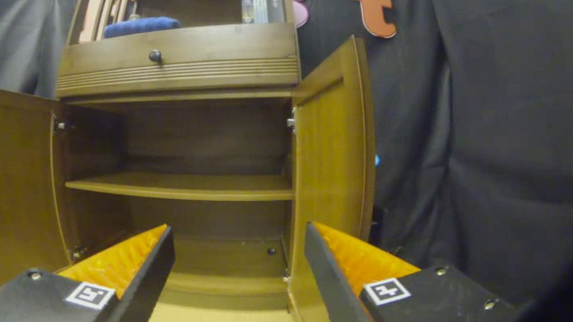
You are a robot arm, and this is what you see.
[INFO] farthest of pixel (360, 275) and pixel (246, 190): Pixel (246, 190).
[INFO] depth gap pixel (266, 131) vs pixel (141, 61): 41.1cm.
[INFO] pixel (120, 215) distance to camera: 70.0cm.
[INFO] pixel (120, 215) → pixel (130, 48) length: 60.6cm.
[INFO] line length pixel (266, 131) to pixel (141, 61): 47.5cm.
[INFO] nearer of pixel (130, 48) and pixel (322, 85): Pixel (322, 85).
